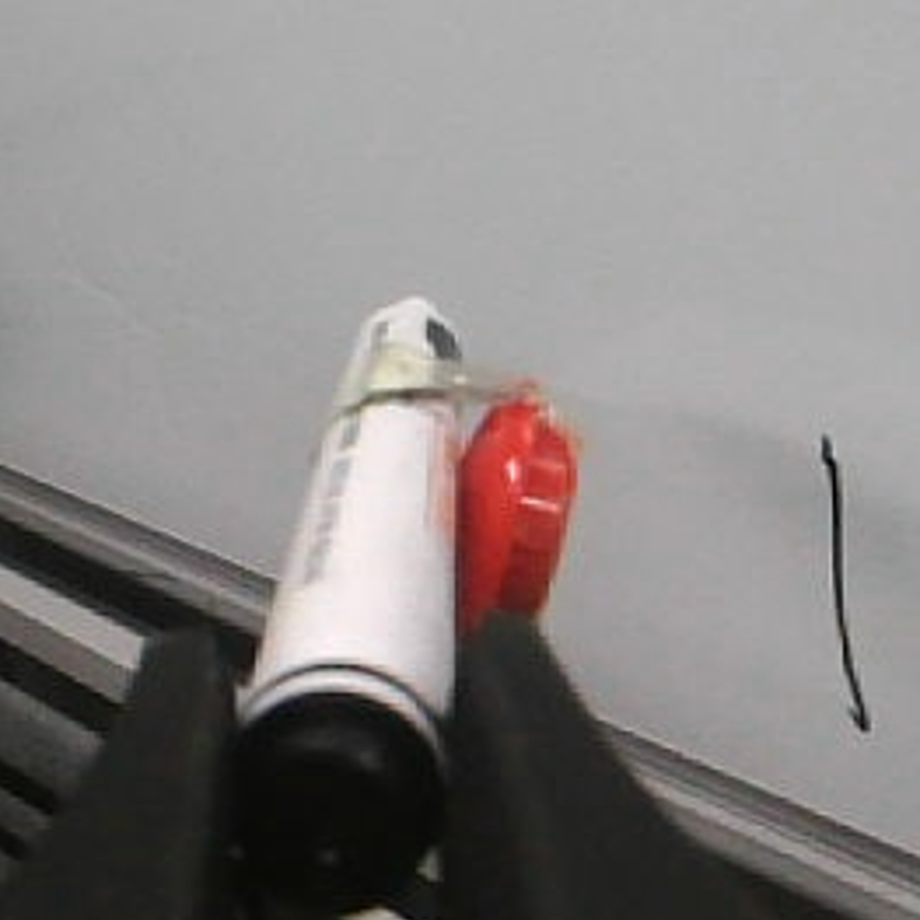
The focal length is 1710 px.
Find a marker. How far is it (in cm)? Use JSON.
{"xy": [344, 704], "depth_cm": 10.2}
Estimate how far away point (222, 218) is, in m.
0.42
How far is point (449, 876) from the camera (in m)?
0.10
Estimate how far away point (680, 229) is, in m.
0.32
